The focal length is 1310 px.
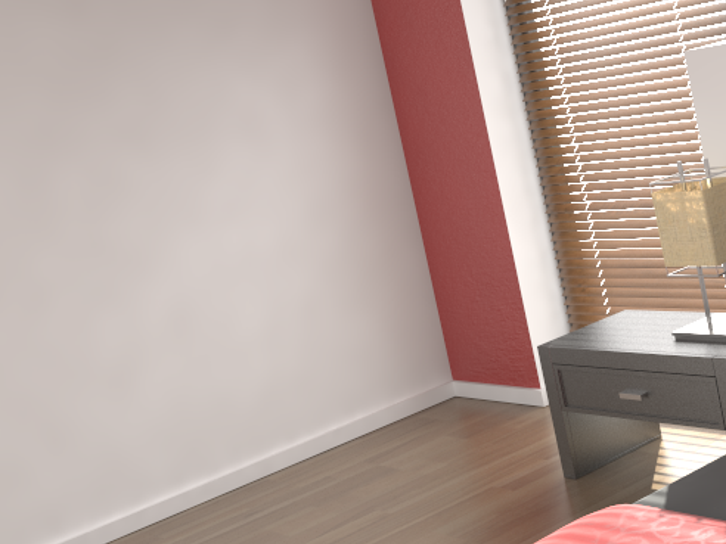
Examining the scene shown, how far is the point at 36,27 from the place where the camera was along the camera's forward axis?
167 inches

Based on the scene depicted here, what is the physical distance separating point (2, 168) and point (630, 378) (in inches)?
81.4

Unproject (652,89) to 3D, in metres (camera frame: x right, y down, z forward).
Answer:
(0.94, -0.60, 4.33)

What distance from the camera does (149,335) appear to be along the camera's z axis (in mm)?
4490

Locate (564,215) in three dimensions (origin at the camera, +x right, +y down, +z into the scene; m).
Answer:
(0.73, -0.21, 4.82)

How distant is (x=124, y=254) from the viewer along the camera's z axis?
4.43 m

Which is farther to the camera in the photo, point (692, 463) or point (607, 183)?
point (607, 183)

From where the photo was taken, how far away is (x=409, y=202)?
517 cm

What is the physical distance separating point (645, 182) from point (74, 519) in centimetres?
222

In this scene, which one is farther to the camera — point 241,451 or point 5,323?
point 241,451

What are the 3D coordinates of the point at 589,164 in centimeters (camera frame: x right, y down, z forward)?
(79, -38, 466)

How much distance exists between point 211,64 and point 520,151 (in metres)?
1.17

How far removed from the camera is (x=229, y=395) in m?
4.68

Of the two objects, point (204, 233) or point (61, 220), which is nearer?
point (61, 220)

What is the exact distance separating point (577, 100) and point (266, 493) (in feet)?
5.72

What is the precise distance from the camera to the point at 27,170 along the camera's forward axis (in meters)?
4.23

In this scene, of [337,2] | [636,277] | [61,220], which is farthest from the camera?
[337,2]

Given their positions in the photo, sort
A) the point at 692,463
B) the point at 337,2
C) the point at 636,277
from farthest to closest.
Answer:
the point at 337,2
the point at 636,277
the point at 692,463

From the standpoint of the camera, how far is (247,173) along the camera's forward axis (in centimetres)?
473

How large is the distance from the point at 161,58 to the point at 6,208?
30.8 inches

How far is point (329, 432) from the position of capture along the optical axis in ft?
16.1

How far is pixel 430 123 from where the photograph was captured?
4.98 m

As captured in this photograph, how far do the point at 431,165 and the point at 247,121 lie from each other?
763 millimetres
